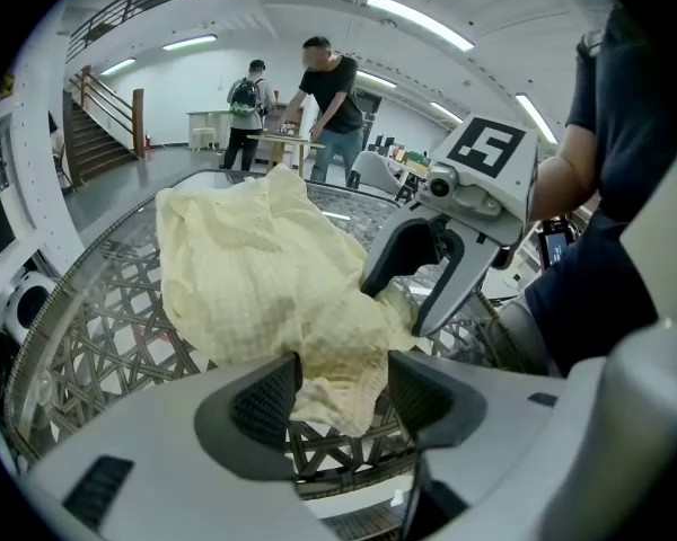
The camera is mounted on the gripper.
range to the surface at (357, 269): 186 mm
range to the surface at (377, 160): 1243 mm
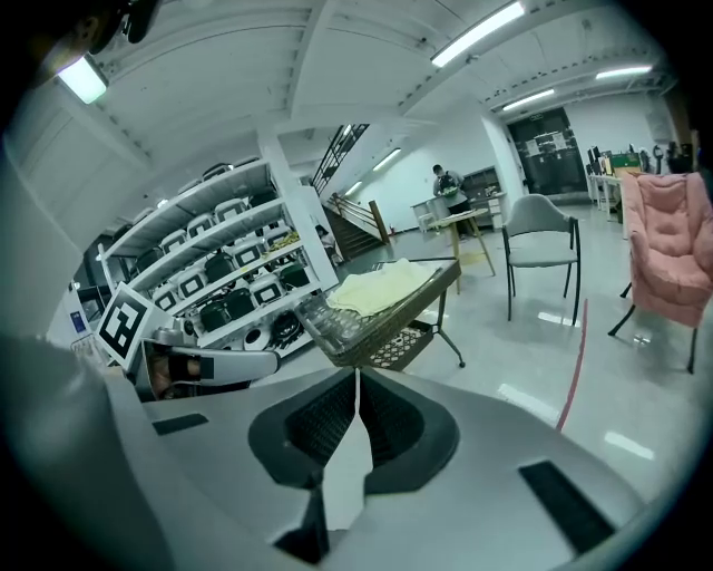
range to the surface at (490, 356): 817 mm
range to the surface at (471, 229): 3172 mm
